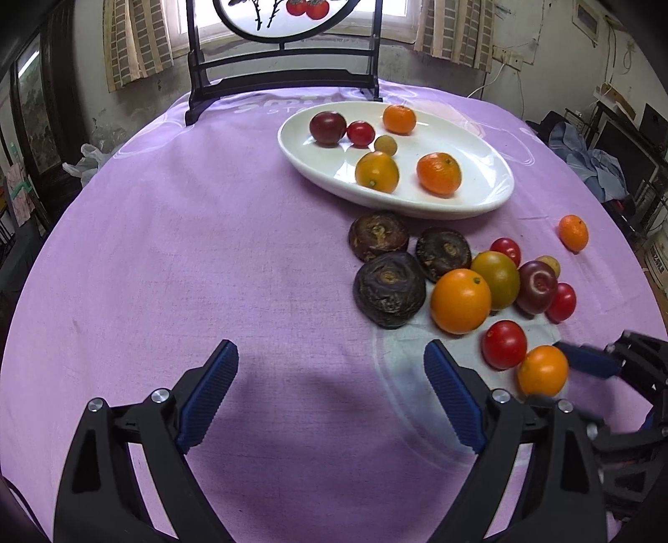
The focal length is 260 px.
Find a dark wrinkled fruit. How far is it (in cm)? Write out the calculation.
Location: (388, 287)
Edges: (373, 258), (407, 321)
Size in the image = √((407 − 373)² + (321 − 258)²) = 72 px
Physical size ≈ 4.2 cm
Depth = focal length × physical size / size in the image = 260 × 4.2 / 72 = 15.2 cm
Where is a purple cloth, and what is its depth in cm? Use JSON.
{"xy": [198, 238], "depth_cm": 18.3}
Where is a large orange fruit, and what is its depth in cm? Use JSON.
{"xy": [460, 304], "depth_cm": 12.3}
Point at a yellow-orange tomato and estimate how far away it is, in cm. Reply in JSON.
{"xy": [539, 381], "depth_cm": 9.9}
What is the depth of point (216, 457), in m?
0.098
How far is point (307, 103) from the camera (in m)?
0.363
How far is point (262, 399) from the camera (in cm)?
12.0
